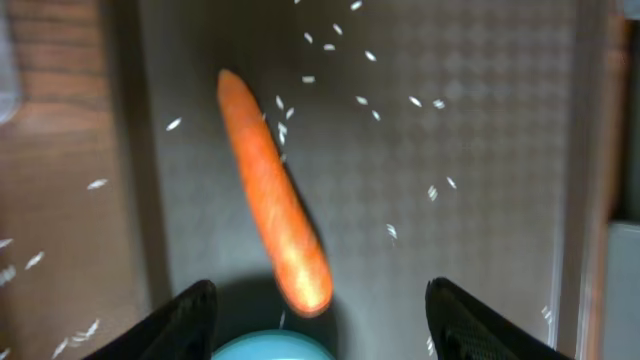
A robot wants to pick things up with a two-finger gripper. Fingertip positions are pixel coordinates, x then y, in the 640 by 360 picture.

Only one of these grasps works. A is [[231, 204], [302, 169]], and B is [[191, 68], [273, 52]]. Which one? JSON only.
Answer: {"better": "A", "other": "slips"}

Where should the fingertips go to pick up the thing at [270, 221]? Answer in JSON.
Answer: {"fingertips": [[230, 209], [309, 178]]}

